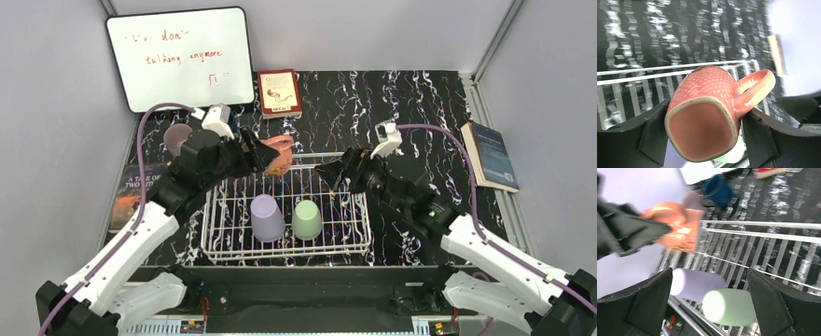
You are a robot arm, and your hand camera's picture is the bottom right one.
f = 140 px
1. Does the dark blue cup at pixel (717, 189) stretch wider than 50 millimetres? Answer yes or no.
Yes.
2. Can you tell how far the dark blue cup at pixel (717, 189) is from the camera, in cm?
46.1 centimetres.
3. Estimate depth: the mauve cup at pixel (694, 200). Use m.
0.537 metres.
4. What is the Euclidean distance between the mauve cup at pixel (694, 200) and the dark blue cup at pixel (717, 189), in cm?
11.6 centimetres.
